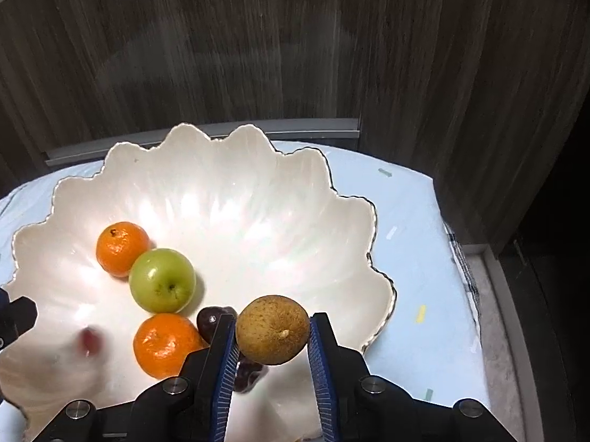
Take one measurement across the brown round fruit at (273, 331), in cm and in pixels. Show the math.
Real size ~ 2.6 cm
Edges: (273, 294), (273, 365)
Apparent size = 365 - 294 = 71 px
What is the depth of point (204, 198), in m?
0.288
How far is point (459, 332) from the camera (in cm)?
20.7
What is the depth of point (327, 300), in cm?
22.0
